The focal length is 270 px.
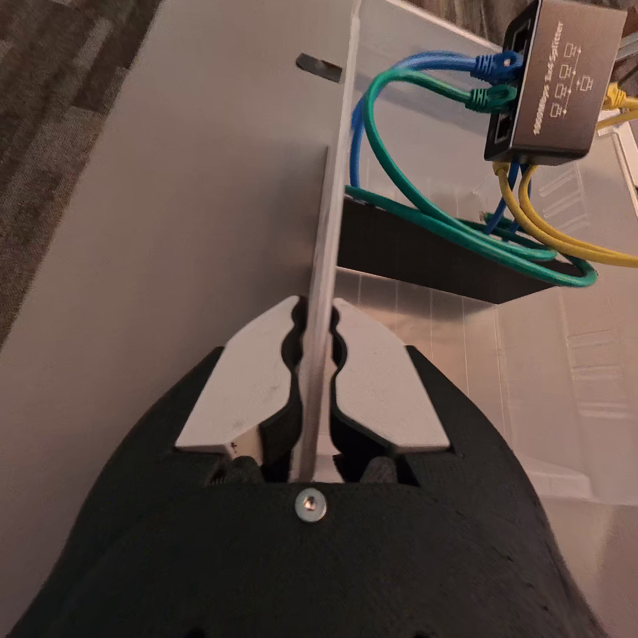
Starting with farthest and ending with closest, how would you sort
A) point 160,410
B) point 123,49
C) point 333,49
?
point 123,49
point 333,49
point 160,410

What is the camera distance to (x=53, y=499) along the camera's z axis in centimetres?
14.4

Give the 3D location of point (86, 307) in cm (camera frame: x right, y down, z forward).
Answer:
(-14.9, -0.7, 17.2)

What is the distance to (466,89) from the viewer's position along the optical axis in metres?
0.22

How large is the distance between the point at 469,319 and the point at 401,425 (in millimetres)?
211

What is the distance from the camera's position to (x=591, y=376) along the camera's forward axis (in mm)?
190

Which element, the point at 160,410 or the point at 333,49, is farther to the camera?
the point at 333,49

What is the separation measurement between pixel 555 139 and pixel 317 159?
7.05 inches

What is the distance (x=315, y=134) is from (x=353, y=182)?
0.431 ft

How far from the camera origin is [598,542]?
218mm

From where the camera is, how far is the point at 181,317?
0.18m

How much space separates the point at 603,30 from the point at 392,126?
162 mm

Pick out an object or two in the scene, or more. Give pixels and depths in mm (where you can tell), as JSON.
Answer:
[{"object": "clear plastic bin", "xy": [331, 214]}, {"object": "dark divider", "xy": [414, 269], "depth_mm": 213}, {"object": "white table", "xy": [172, 207], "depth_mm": 205}, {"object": "green cord", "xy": [486, 100]}, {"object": "dark grey switch", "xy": [559, 86], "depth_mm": 174}, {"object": "blue cord", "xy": [493, 65]}]

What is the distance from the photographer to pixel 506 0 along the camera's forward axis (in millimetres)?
2087

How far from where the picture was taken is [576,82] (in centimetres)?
17.4

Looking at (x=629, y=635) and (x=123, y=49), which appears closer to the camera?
(x=629, y=635)

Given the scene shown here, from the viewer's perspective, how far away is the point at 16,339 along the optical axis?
0.16 metres

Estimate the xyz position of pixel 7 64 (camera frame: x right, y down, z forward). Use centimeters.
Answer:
(-113.1, -92.5, 97.3)
